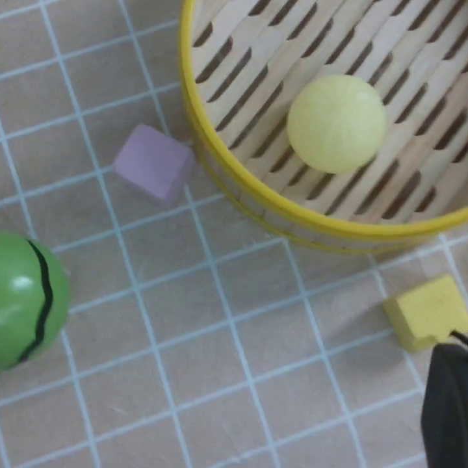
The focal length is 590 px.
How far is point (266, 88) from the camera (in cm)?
34.8
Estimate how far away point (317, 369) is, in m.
0.356
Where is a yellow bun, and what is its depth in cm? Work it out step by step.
Pixel: (337, 121)
Endpoints: (287, 124), (385, 124)
Size in pixels = 385 - 287 = 98 px
Actual size ≈ 5.4 cm
Depth = focal length × actual size / size in pixels = 590 × 5.4 / 98 = 32.5 cm
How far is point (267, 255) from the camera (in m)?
0.364
